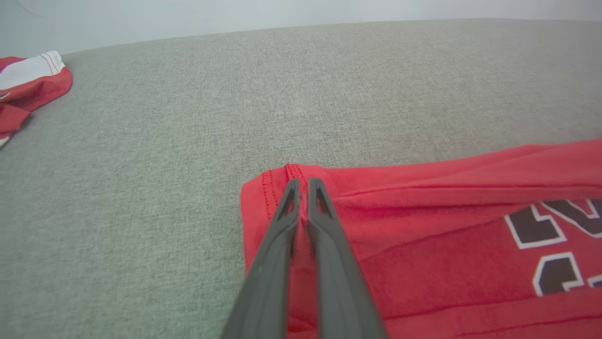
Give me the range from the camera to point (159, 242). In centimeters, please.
12.1 centimetres
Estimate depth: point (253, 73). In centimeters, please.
20.1 centimetres
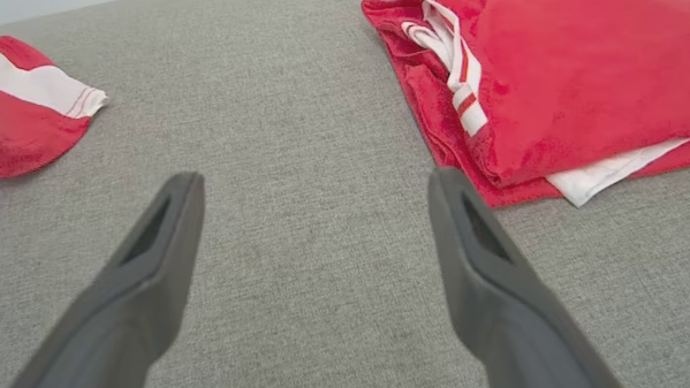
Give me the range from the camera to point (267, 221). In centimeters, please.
23.9 centimetres
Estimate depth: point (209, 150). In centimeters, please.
27.1 centimetres
